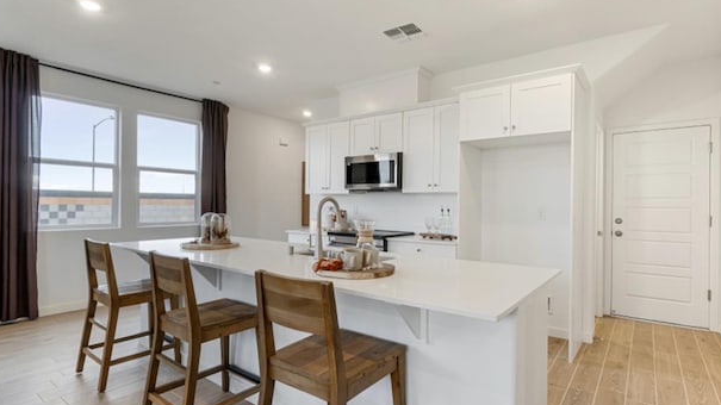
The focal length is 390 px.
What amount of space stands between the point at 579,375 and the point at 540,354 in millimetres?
1208

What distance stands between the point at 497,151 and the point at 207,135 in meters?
3.77

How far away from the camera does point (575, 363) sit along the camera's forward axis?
3005 millimetres

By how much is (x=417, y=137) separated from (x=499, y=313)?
318cm

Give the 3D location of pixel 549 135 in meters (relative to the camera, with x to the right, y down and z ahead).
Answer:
(1.55, -0.55, 3.25)

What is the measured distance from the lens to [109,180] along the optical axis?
457cm

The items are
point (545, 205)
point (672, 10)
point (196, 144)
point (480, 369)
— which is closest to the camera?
point (480, 369)

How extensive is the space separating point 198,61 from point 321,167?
6.00ft

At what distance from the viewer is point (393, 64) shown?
4121 millimetres

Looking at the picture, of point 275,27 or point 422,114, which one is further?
point 422,114

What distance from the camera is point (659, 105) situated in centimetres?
405

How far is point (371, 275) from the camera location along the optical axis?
5.73 ft

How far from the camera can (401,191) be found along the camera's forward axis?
4.39 metres

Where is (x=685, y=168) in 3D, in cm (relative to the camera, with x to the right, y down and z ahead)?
(322, -34, 395)

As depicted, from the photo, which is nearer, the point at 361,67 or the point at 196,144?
the point at 361,67

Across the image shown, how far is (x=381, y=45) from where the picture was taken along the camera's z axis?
3.64 m

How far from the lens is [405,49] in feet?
12.2

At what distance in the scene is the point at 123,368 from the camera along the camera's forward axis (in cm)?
277

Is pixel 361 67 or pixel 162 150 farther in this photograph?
pixel 162 150

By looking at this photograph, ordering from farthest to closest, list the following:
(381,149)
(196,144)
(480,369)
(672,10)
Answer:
(196,144) > (381,149) > (672,10) > (480,369)

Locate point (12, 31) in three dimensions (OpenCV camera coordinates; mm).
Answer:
(-2965, -1456, 3345)

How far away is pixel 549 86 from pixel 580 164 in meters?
0.72

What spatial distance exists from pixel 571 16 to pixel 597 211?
6.39 feet
